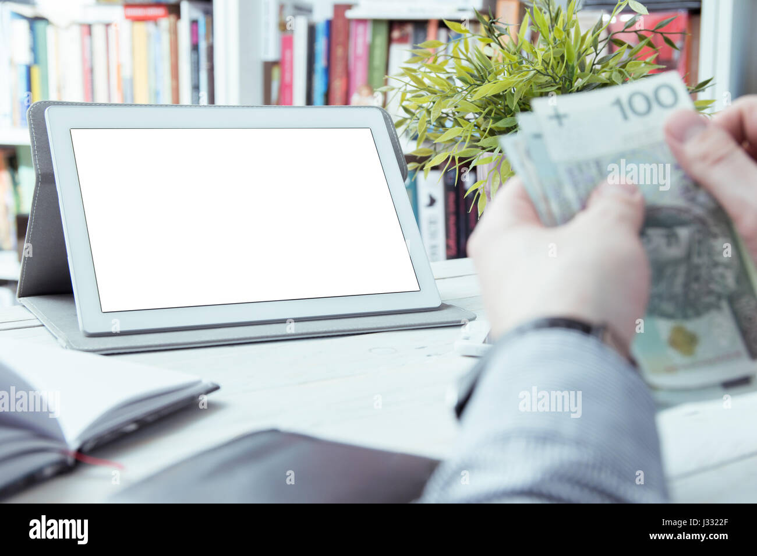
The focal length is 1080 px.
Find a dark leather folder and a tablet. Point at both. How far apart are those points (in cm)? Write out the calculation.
Dark leather folder: pixel (287, 473), depth ≈ 44.9 cm
Tablet: pixel (233, 217), depth ≈ 65.2 cm
Offset across the image ≈ 12.9 cm
Depth offset = 65.2 - 44.9 = 20.3 cm
Total distance = √(offset across the image² + depth offset²) = √(12.9² + 20.3²) = 24.1 cm
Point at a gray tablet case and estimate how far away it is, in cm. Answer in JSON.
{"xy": [62, 305], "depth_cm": 67.4}
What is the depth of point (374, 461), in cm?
46.1
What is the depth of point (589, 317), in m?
0.42
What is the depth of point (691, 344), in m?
0.47
